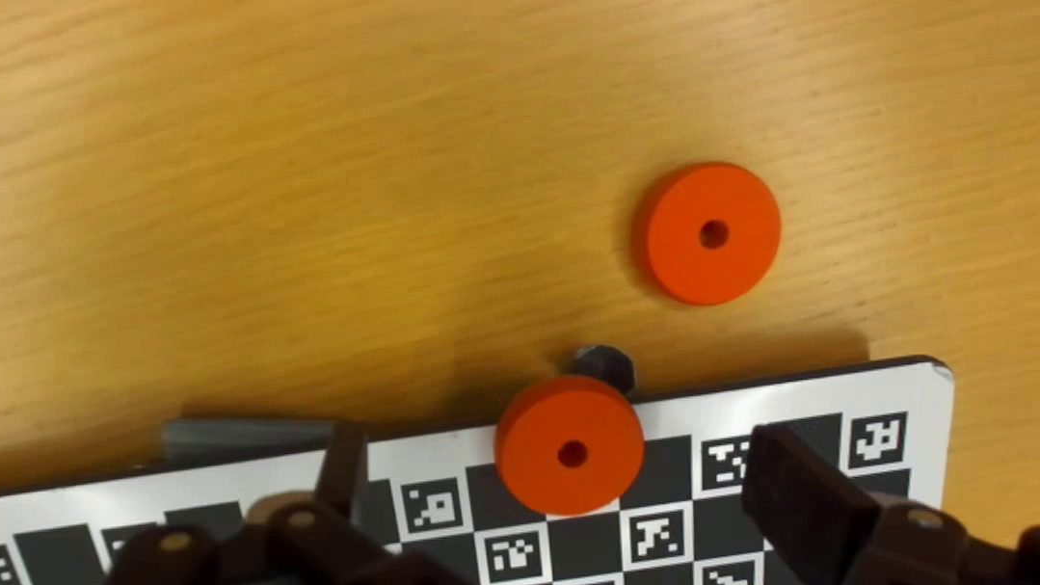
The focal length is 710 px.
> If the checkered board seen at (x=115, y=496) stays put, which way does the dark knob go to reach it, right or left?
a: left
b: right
a
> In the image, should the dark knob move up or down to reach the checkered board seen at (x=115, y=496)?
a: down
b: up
a
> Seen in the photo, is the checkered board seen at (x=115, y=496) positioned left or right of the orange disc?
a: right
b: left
b
